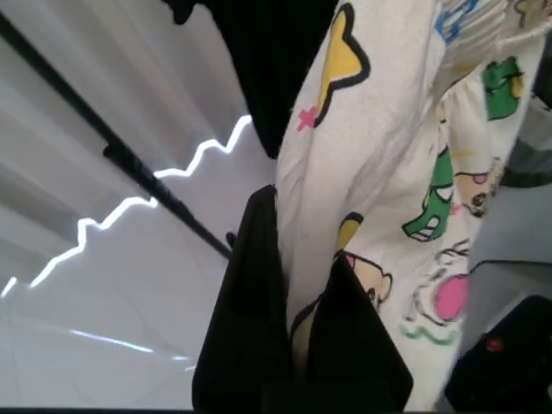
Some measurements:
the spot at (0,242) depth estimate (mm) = 1123
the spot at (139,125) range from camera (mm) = 1132
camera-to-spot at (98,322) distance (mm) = 1203
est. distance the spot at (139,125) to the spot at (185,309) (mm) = 598
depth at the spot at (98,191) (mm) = 1212
